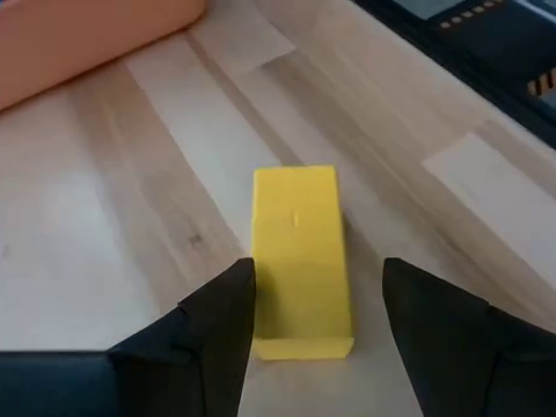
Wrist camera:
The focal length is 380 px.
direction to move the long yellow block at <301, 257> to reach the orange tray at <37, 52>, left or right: left
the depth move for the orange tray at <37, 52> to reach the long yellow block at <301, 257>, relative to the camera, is closer
